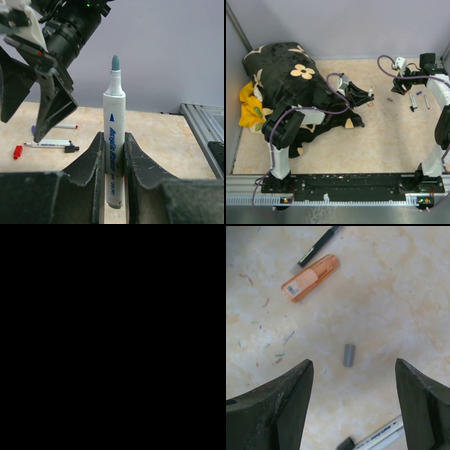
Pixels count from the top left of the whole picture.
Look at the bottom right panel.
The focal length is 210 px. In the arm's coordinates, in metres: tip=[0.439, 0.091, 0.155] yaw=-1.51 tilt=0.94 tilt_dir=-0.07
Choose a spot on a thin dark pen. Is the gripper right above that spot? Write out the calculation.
Thin dark pen: at (320, 243)
Where the gripper would land: (338, 358)
Gap right in the picture ≈ -0.028 m
Gap up in the picture ≈ 0.156 m
Picture right, in the arm's axes = (cos(yaw), sin(yaw)) = (cos(-1.51), sin(-1.51)) = (0.061, -0.998)
Picture up, in the arm's axes = (-sin(yaw), cos(yaw)) = (0.998, 0.061)
Move = gap right × picture right + gap up × picture up = -0.028 × (0.061, -0.998) + 0.156 × (0.998, 0.061) = (0.154, 0.037) m
Goal = tip + move = (0.439, 0.091) + (0.154, 0.037) = (0.593, 0.128) m
Length of the move = √(0.154² + 0.037²) = 0.158 m
Lined up (within 0.02 m)? 0.158 ≥ 0.02, so no
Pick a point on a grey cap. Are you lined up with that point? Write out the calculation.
Grey cap: at (348, 355)
Where the gripper would land: (338, 358)
Gap right in the picture ≈ 0.015 m
Gap up in the picture ≈ 0.004 m
Picture right, in the arm's axes = (cos(yaw), sin(yaw)) = (cos(-1.51), sin(-1.51)) = (0.061, -0.998)
Picture up, in the arm's axes = (-sin(yaw), cos(yaw)) = (0.998, 0.061)
Move = gap right × picture right + gap up × picture up = 0.015 × (0.061, -0.998) + 0.004 × (0.998, 0.061) = (0.005, -0.015) m
Goal = tip + move = (0.439, 0.091) + (0.005, -0.015) = (0.444, 0.076) m
Length of the move = √(0.005² + (-0.015)²) = 0.016 m
Lined up (within 0.02 m)? 0.016 < 0.02, so yes
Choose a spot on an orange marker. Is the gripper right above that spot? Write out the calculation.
Orange marker: at (309, 277)
Where the gripper would land: (338, 358)
Gap right in the picture ≈ -0.040 m
Gap up in the picture ≈ 0.106 m
Picture right, in the arm's axes = (cos(yaw), sin(yaw)) = (cos(-1.51), sin(-1.51)) = (0.061, -0.998)
Picture up, in the arm's axes = (-sin(yaw), cos(yaw)) = (0.998, 0.061)
Move = gap right × picture right + gap up × picture up = -0.040 × (0.061, -0.998) + 0.106 × (0.998, 0.061) = (0.103, 0.046) m
Goal = tip + move = (0.439, 0.091) + (0.103, 0.046) = (0.542, 0.137) m
Length of the move = √(0.103² + 0.046²) = 0.113 m
Lined up (within 0.02 m)? 0.113 ≥ 0.02, so no
